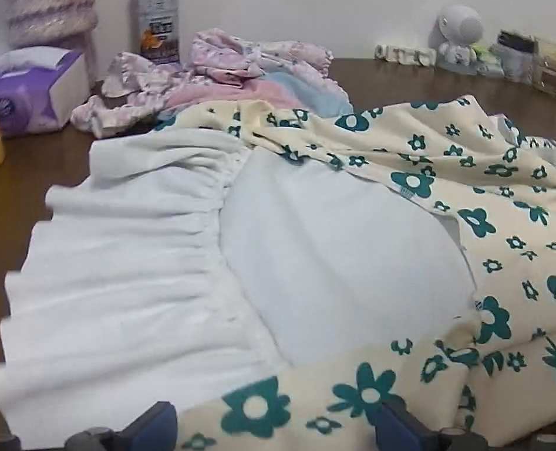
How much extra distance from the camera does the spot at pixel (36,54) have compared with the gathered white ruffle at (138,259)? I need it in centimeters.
19.8 centimetres
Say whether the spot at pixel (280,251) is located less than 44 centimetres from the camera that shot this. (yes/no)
Yes
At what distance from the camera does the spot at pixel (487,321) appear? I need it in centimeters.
19.8 centimetres
